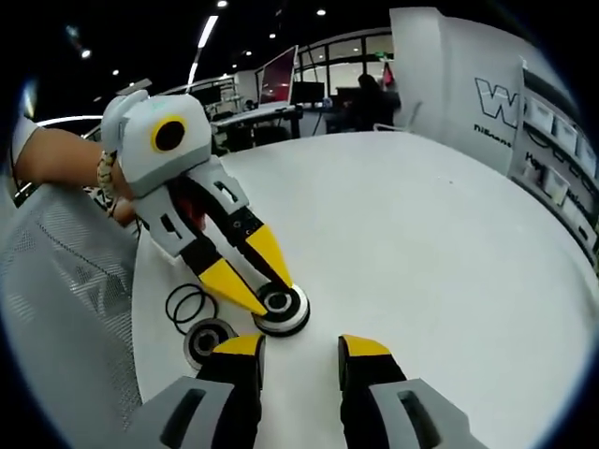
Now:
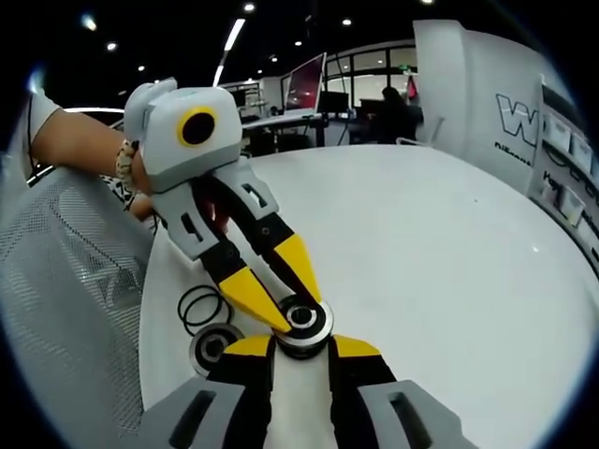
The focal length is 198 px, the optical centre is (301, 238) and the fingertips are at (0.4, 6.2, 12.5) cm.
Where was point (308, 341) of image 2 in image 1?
[286, 324]
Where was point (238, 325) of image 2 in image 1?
[224, 317]
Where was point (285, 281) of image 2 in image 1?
[260, 270]
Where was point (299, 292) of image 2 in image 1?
[274, 279]
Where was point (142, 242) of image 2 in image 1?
[127, 248]
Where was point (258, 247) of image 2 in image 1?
[233, 240]
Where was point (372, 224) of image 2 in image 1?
[347, 211]
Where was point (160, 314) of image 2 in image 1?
[150, 315]
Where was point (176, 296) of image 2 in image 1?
[163, 297]
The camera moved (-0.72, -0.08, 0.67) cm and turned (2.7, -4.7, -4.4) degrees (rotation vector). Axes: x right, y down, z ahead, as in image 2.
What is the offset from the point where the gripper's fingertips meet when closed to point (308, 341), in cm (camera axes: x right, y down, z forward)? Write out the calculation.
Match in image 1: (286, 324)
Lens distortion: too large to triangulate
Depth by eye ~ 10.7 cm
Right of the camera ~ 0.4 cm
Down from the camera ~ 6.2 cm
Offset = (right, down, depth) - fingertips = (0.4, 6.2, 10.7) - (0.4, 6.2, 12.5) = (0.0, 0.0, -1.8) cm
Between the fingers? yes
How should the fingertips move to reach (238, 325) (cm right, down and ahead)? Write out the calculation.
Match in image 1: (224, 317)
Lens distortion: too large to triangulate
Depth by eye ~ 13.5 cm
Right of the camera ~ -4.8 cm
Down from the camera ~ 6.6 cm
Offset = (right, down, depth) - fingertips = (-4.8, 6.6, 13.5) - (0.4, 6.2, 12.5) = (-5.2, 0.4, 1.0) cm
Between the fingers? no
